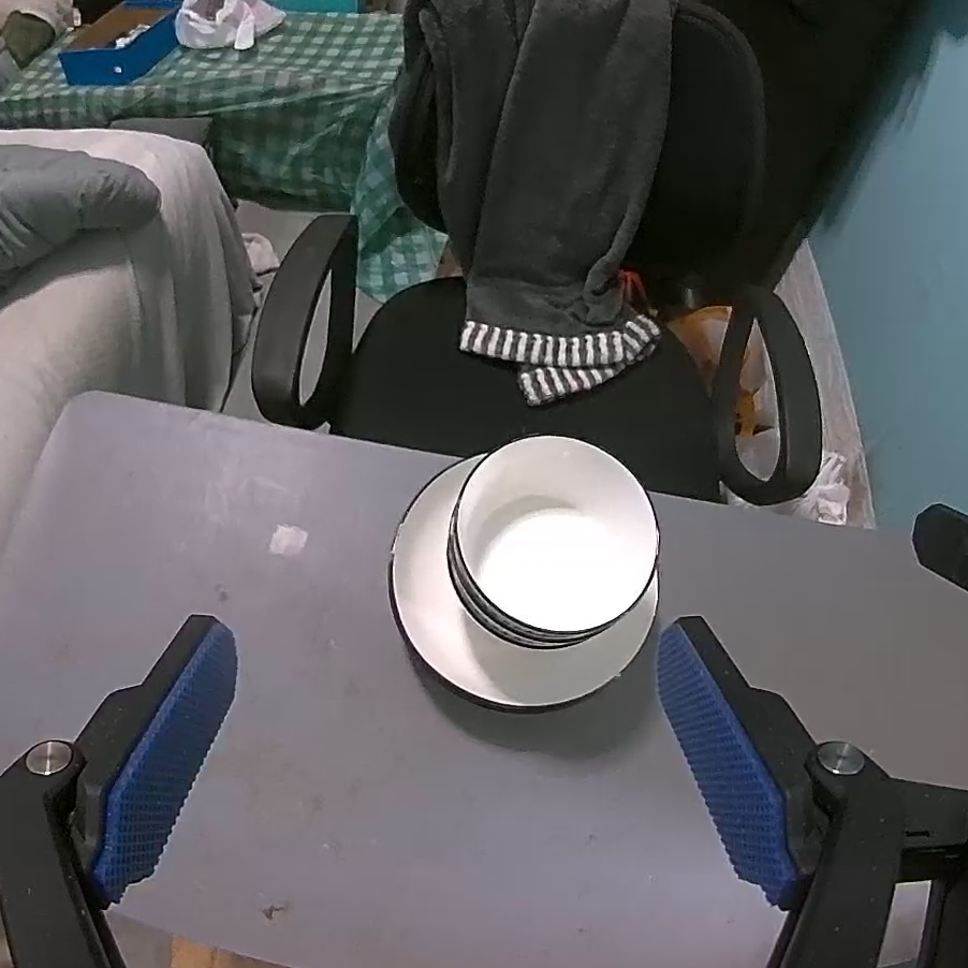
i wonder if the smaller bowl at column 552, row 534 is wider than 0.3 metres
No

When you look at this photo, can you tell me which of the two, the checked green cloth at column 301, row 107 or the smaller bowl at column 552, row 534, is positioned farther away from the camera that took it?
The checked green cloth

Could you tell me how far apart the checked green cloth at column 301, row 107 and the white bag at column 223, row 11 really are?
0.38 metres

